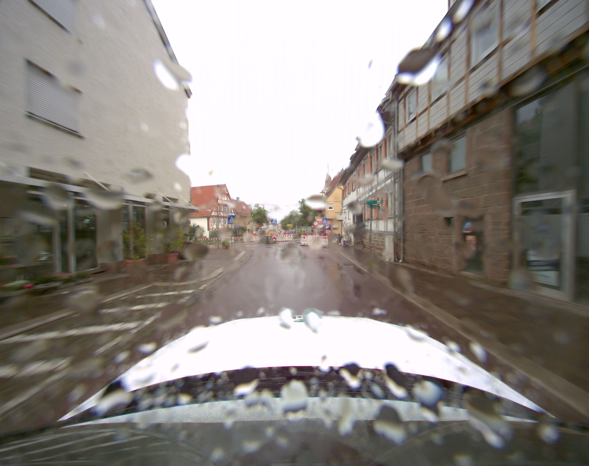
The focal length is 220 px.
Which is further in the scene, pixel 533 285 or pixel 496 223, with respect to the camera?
pixel 496 223

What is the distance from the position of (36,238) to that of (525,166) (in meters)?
16.4

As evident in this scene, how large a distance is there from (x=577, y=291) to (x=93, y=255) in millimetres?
12877

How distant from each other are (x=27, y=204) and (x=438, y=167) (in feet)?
38.3

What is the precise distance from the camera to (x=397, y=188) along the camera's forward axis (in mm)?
10174

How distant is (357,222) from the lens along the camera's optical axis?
20.1 metres

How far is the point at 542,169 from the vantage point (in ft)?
29.8

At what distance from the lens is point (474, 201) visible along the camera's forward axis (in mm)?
6111

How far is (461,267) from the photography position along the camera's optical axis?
6.70 m

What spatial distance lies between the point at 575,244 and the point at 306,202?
7381cm

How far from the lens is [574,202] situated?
162 inches

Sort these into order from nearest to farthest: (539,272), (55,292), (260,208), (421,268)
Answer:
(539,272), (55,292), (421,268), (260,208)

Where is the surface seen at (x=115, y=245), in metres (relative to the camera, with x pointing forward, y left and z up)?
(7.79, 6.49, -0.47)

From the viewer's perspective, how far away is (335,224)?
34.5 m

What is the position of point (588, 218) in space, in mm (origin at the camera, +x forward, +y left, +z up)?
(3924, -5160, 235)

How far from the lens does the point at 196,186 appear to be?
48.7 metres

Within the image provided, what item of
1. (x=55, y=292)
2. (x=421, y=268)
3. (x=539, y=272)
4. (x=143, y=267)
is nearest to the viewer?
(x=539, y=272)

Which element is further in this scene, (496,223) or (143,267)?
(143,267)

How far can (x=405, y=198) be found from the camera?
9.74m

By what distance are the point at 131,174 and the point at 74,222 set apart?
8.56 ft

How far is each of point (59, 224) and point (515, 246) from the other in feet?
39.4

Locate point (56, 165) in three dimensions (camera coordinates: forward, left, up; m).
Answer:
(5.93, 6.52, 1.75)

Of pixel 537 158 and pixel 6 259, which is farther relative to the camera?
pixel 537 158
